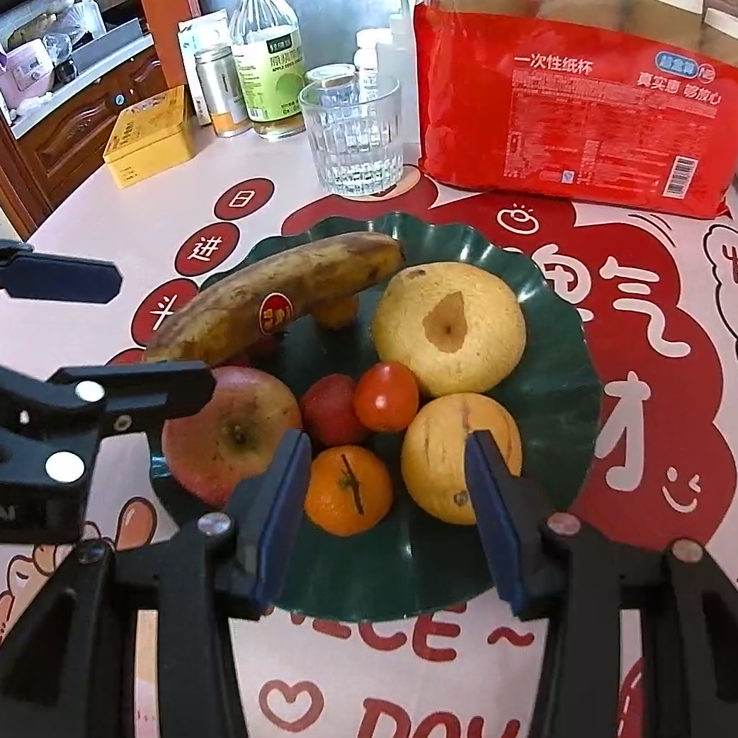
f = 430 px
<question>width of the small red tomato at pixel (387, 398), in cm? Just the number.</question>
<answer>2.7</answer>
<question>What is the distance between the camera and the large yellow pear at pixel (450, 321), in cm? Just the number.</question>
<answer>19.5</answer>
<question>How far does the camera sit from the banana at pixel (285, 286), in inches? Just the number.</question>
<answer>8.1</answer>
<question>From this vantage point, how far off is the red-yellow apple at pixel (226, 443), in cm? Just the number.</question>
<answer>16.2</answer>
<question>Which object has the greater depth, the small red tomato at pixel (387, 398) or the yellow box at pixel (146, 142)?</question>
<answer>yellow box</answer>
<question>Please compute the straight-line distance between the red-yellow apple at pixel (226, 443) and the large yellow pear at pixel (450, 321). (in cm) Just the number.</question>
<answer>11.1</answer>
